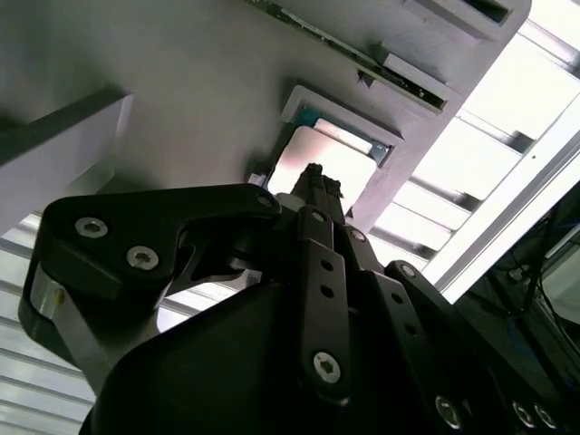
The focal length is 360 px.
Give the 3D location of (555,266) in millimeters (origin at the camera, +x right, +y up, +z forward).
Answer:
(809, -155, 1078)

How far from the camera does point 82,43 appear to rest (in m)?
0.16

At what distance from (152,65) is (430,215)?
0.17 metres

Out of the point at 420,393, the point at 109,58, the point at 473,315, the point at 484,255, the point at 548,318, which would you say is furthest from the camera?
the point at 473,315

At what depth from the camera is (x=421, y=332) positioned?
0.277 feet

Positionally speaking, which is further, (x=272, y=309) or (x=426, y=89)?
(x=426, y=89)

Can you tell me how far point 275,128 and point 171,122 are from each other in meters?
0.05

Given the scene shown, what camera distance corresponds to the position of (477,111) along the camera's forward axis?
0.573ft

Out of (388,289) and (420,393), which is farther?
(388,289)

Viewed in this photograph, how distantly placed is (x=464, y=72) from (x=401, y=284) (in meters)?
0.11

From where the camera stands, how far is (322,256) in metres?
0.10

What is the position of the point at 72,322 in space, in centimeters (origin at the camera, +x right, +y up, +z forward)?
(-4.2, -2.1, 6.9)

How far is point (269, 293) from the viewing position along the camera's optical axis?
0.08 m

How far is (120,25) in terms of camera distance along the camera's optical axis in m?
0.16

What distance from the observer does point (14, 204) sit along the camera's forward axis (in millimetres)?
114

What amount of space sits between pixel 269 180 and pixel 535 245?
1.19 meters

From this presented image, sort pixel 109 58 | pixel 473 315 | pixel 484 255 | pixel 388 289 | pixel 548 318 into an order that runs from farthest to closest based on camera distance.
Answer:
1. pixel 473 315
2. pixel 548 318
3. pixel 484 255
4. pixel 109 58
5. pixel 388 289

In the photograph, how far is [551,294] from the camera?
3.725 ft

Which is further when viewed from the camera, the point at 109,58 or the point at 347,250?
the point at 109,58

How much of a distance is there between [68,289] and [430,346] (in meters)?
0.08

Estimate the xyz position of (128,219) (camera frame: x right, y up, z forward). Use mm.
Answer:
(-36, -1, 80)

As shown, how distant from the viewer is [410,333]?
84 mm

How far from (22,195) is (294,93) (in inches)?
4.27
